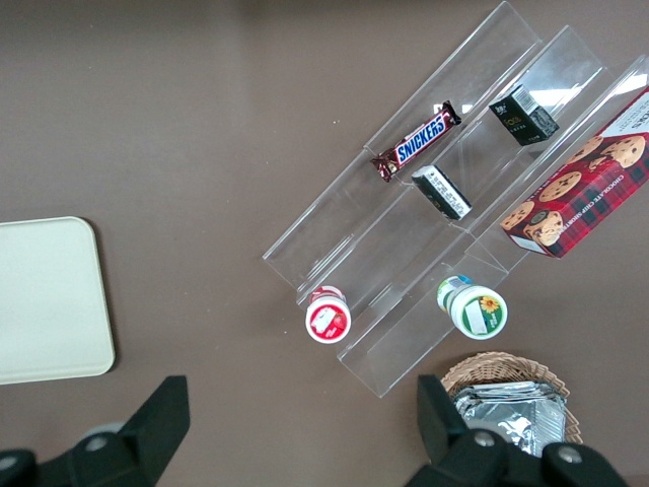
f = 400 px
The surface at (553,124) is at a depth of 0.459 metres.
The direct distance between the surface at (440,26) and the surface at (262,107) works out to 0.284 metres.
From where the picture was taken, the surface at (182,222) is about 0.614 metres away.
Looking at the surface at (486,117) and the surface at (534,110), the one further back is the surface at (486,117).
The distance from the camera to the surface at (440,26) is 0.588 metres.
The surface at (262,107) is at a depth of 0.596 metres.
